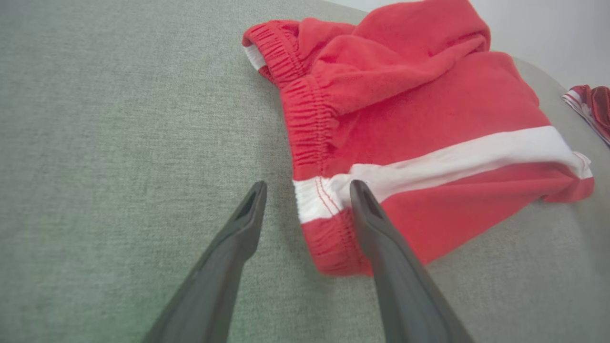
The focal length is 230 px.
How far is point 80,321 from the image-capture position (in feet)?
0.274

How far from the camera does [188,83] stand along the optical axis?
14.7cm

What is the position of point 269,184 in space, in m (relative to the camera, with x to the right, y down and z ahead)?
(-0.020, 0.002, 0.128)

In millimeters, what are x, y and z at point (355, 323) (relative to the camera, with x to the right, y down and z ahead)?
(24, 70, 111)

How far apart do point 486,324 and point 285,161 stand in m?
0.154

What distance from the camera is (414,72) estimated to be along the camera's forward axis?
13.4cm

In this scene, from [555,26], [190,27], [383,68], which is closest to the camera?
[383,68]

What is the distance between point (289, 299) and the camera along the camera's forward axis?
10.7 centimetres

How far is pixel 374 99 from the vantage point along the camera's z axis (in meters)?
0.121

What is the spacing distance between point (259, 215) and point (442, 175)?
10.8 cm

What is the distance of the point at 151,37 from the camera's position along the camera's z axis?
161 millimetres

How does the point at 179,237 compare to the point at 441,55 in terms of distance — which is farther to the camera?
the point at 441,55

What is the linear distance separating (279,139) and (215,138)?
0.037 m

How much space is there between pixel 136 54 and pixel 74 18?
6.6 cm

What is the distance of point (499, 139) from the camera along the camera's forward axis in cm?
14.1

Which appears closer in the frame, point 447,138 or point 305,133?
point 305,133

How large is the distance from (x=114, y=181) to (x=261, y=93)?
10.0 cm

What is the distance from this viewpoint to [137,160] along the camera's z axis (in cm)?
11.5

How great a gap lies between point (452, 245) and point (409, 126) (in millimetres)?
75

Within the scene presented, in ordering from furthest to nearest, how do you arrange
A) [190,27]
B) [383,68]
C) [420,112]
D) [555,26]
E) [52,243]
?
1. [555,26]
2. [190,27]
3. [420,112]
4. [383,68]
5. [52,243]

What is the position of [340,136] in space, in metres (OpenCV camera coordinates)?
(0.018, -0.023, 0.120)

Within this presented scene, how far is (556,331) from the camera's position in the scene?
143 mm

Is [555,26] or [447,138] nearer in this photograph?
[447,138]
